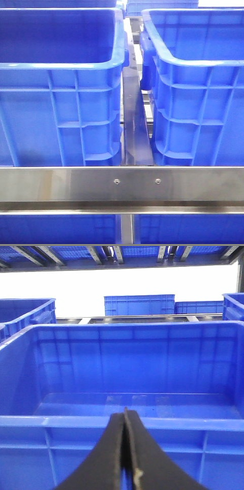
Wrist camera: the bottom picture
Operator: In 3D, how far are the fingertips from the empty box near (111,421)? (Unit: centimeters)
Robot: ~1.8 cm
